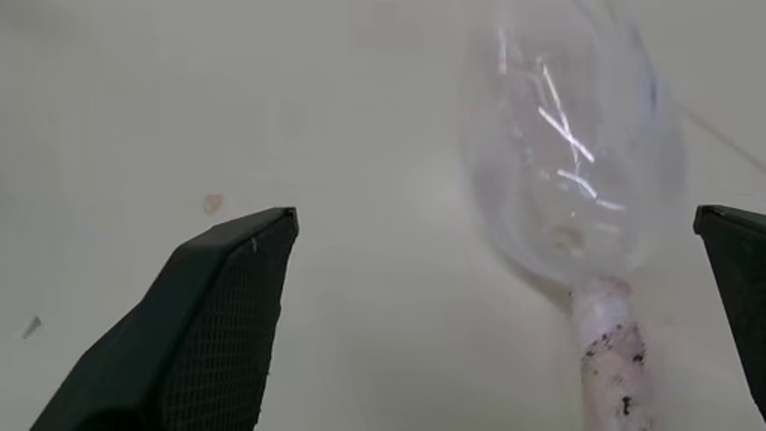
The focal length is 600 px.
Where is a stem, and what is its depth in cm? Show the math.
Pixel: (619, 388)
Endpoints: (584, 412), (651, 401)
Size in pixels = √((651 − 584)² + (412 − 401)²) = 68 px
Real size ≈ 1.5 cm
Distance = focal length × real size / size in pixels = 600 × 1.5 / 68 = 13.2 cm
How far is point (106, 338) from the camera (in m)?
0.064
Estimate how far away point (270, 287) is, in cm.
8.9
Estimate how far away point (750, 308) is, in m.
0.087
